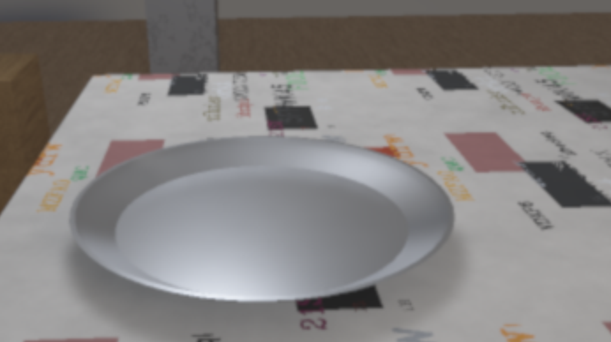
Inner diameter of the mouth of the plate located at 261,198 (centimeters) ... 25
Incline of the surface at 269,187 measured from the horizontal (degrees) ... 0
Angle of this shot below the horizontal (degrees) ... 22
